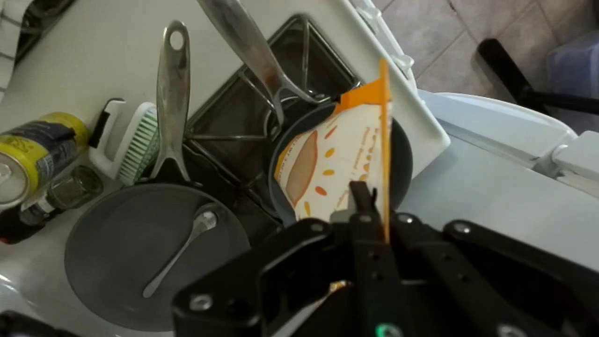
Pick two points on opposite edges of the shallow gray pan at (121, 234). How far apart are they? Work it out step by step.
True size ≈ 19.0 cm
Edge pixels: (91, 310), (203, 192)
Apparent size = √((203 - 91)² + (310 - 192)²) = 163 px
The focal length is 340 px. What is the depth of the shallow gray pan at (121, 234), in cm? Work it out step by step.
Depth = focal length · true size / apparent size = 340 · 19.0 / 163 = 39.6 cm
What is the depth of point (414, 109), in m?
0.49
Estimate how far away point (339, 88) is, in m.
0.46
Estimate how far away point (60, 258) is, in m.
0.46
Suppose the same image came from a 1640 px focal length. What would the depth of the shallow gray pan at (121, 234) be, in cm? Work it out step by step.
Depth = focal length · true size / apparent size = 1640 · 19.0 / 163 = 191.2 cm
